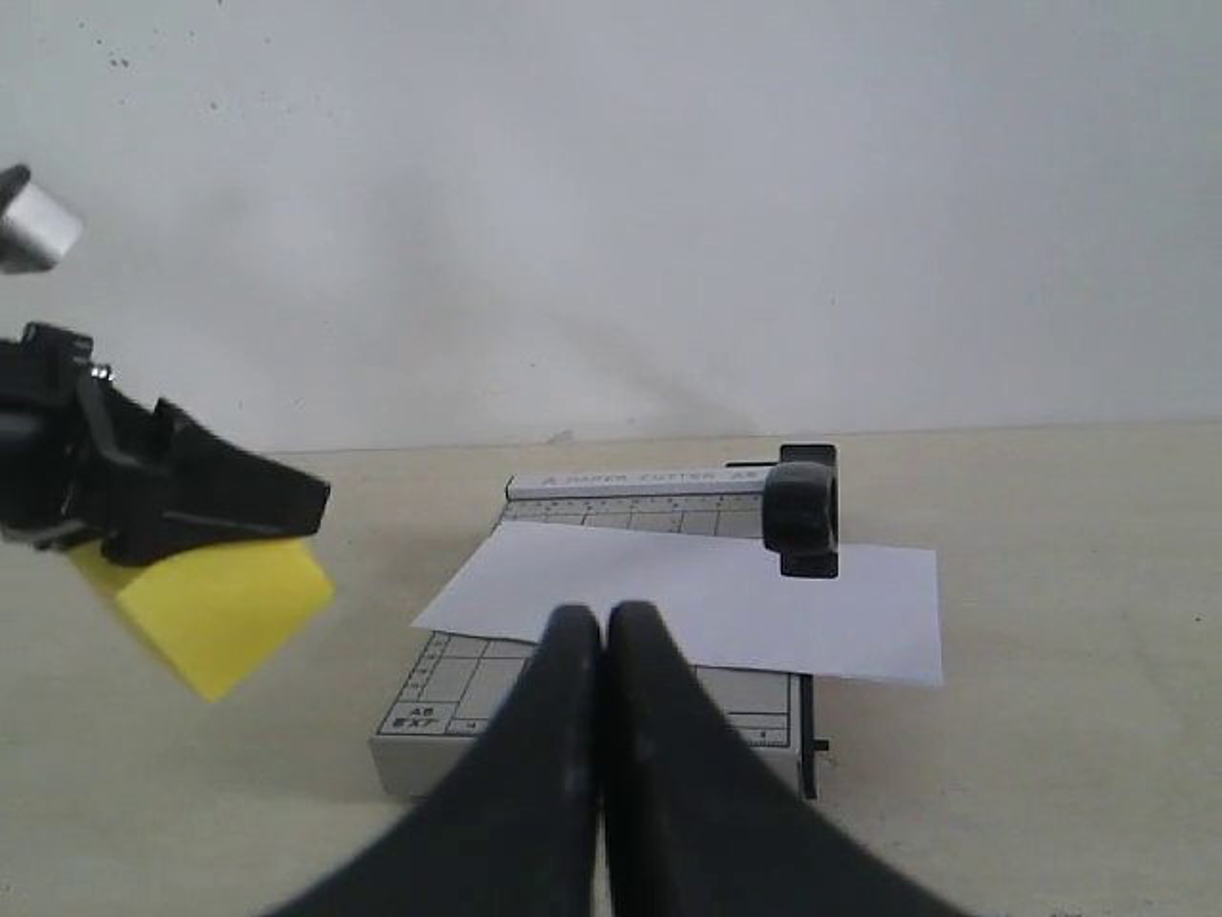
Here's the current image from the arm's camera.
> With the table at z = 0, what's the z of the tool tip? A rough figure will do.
22 cm
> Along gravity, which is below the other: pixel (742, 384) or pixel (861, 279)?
Pixel (742, 384)
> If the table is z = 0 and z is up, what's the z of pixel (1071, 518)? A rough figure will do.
0 cm
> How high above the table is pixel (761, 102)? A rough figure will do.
24 cm
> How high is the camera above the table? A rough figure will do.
30 cm
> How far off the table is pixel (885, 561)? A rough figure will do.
4 cm
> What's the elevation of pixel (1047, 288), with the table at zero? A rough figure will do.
10 cm
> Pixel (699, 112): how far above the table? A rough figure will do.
24 cm
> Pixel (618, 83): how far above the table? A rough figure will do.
26 cm
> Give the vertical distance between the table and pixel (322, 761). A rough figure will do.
0 cm
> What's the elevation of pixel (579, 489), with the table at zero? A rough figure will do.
4 cm
